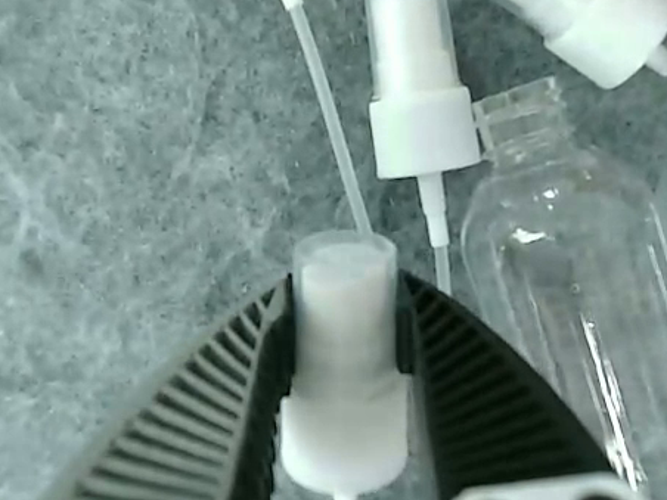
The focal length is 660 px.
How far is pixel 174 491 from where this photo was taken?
85 mm

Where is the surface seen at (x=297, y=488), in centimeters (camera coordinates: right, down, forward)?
(-0.9, 6.1, 17.4)

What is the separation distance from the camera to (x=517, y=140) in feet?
0.507

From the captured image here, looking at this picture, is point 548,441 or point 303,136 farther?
point 303,136

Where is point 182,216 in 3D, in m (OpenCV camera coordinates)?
(-0.036, -0.008, 0.163)

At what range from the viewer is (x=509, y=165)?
15.6 cm

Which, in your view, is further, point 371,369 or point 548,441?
point 371,369

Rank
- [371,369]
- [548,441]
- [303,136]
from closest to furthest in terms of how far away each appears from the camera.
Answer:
[548,441]
[371,369]
[303,136]

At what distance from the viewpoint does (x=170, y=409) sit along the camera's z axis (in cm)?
9.9

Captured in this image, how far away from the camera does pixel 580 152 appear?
155mm

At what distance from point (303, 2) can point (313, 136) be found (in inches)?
1.22

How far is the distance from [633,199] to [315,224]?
0.078 m

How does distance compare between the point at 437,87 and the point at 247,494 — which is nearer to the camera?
the point at 247,494

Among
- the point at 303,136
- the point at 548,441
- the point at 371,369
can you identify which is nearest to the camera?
the point at 548,441

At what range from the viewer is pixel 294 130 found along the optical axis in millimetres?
158

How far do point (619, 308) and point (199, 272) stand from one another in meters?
0.103

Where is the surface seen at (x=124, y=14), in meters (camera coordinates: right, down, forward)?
(-0.048, -0.055, 0.157)

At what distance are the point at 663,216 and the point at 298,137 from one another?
90mm

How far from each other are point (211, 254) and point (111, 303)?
2.7cm

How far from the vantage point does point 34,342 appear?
0.170 m

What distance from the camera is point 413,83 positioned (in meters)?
0.136

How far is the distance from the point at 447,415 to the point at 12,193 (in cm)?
12.1

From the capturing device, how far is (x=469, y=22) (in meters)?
0.152
